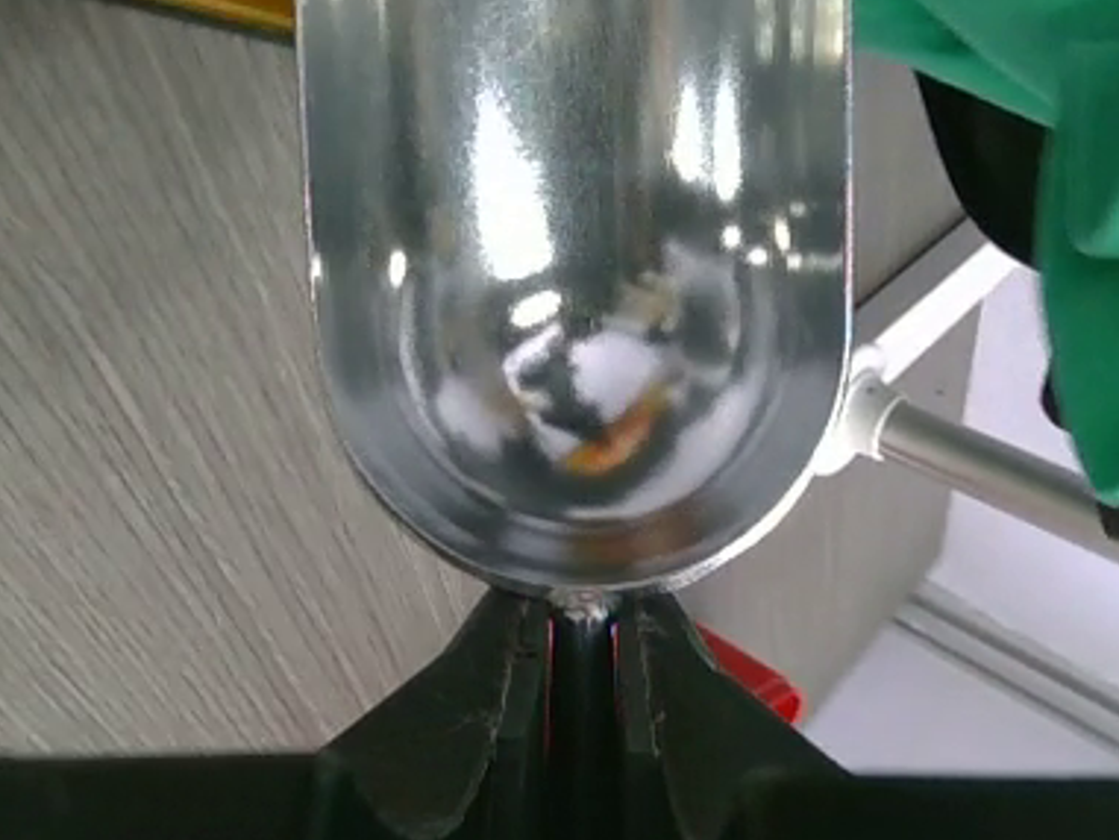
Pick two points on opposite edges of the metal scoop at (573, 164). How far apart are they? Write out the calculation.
Physical span: about 5.6 cm
Edges: (306, 164), (847, 164)
Apparent span = 847 - 306 = 541 px
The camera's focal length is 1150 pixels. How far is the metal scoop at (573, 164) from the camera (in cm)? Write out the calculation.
Distance = focal length * physical span / apparent span = 1150 * 5.6 / 541 = 11.9 cm
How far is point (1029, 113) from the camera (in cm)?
22.1
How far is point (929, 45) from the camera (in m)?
0.225
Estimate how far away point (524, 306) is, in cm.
12.0
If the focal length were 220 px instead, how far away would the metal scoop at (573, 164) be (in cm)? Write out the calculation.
Distance = focal length * physical span / apparent span = 220 * 5.6 / 541 = 2.3 cm
